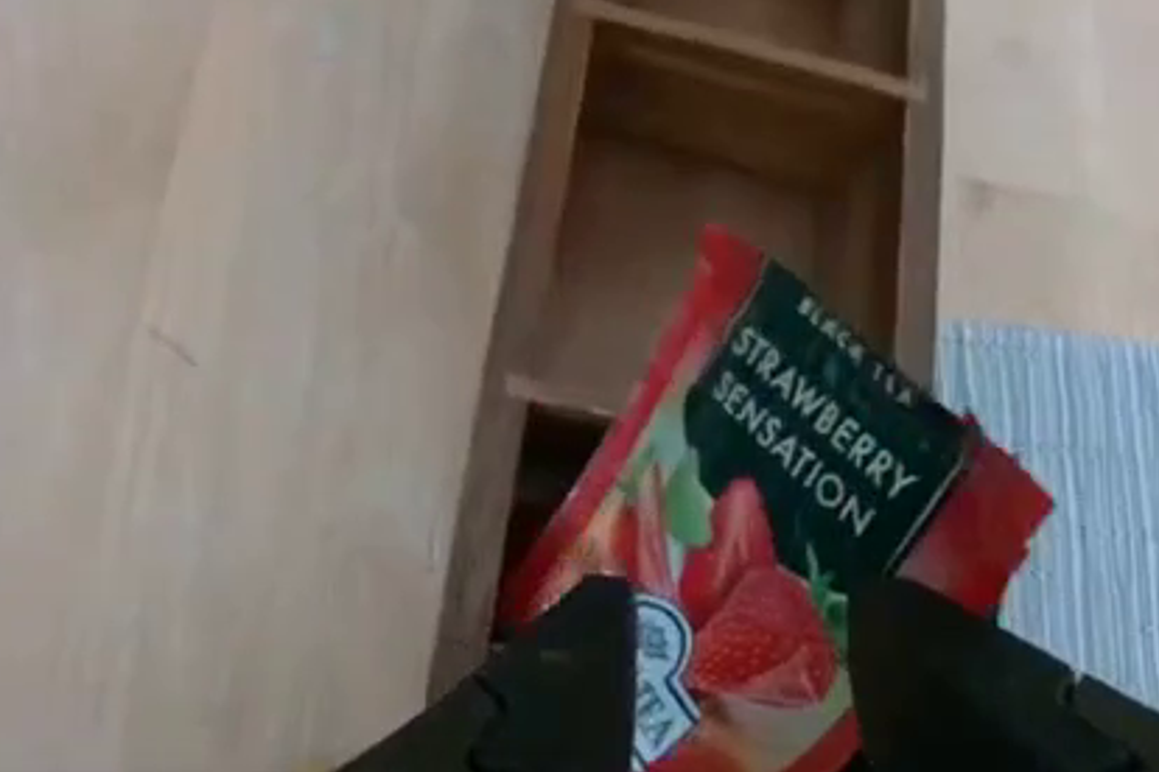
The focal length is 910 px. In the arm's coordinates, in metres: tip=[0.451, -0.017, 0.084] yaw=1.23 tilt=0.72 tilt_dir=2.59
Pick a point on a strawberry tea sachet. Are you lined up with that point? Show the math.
Strawberry tea sachet: at (776, 532)
Going straight down, the gripper lands at: (715, 614)
Gap right in the image: about 0.007 m
Gap up in the image: about 0.010 m
Image right, in the arm's axes = (cos(yaw), sin(yaw)) = (cos(1.23), sin(1.23)) = (0.334, 0.942)
Image up, in the arm's axes = (-sin(yaw), cos(yaw)) = (-0.942, 0.334)
Move = gap right * image right + gap up * image up = 0.007 * (0.334, 0.942) + 0.010 * (-0.942, 0.334) = (-0.007, 0.010) m
New position = tip + move = (0.451, -0.017) + (-0.007, 0.010) = (0.444, -0.007) m
Distance to move = sqrt((-0.007)^2 + 0.010^2) = 0.012 m
Lined up (within 0.02 m)? 0.012 < 0.02, so yes
